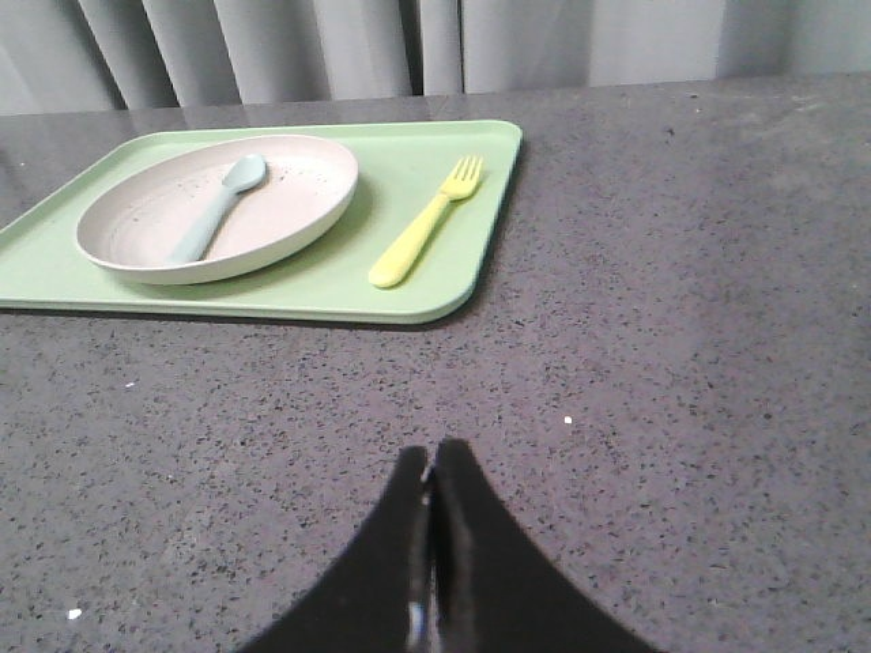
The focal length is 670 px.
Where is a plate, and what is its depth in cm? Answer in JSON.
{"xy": [128, 231], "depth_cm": 48.8}
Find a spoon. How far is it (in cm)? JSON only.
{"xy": [247, 173], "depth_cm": 53.2}
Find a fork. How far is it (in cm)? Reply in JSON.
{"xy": [398, 259], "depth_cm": 41.1}
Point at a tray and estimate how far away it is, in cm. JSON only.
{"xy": [406, 157], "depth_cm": 54.7}
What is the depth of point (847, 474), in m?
0.258
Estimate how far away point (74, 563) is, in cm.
27.4
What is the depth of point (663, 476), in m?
0.268
